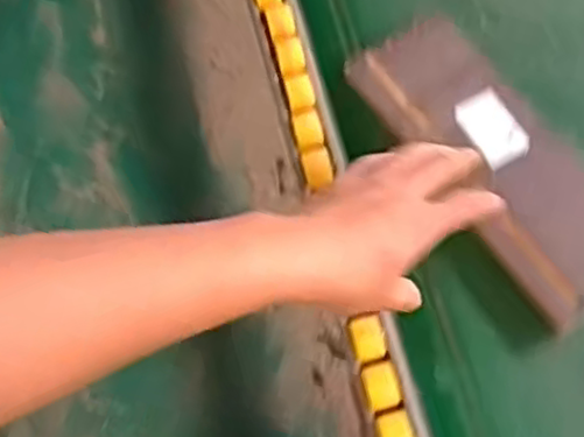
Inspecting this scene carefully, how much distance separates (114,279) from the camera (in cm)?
40.2

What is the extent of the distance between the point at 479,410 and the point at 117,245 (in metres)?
0.320

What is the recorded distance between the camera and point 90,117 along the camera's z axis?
163.2 cm

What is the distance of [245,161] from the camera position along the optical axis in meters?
1.632

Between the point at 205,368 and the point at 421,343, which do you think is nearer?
the point at 421,343

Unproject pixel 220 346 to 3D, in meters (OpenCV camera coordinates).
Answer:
(-0.125, 0.229, 1.448)

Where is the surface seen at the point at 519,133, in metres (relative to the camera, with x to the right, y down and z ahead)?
(0.193, -0.072, 0.670)

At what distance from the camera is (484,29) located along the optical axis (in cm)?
74.0

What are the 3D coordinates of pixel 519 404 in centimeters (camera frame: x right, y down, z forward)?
(17.2, 14.1, 59.2)

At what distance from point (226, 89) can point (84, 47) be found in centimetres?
35.1

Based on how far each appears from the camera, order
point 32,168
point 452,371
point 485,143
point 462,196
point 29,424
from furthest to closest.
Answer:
1. point 32,168
2. point 29,424
3. point 485,143
4. point 452,371
5. point 462,196

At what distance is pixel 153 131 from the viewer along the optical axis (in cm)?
164.4

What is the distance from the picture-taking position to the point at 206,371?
144.0 cm

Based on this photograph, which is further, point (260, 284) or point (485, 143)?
point (485, 143)

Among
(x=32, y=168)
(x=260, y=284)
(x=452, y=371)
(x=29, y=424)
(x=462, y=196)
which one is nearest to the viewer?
(x=260, y=284)

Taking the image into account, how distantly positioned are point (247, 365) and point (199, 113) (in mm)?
538

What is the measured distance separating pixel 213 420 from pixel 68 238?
109.1 cm

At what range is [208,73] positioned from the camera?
1.675 metres

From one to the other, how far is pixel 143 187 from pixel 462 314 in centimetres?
109.3

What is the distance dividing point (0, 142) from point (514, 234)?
1.325 meters

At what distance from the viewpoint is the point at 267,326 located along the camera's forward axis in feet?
4.790

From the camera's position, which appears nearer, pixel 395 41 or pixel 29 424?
pixel 395 41

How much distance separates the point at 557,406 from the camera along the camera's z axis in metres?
0.591
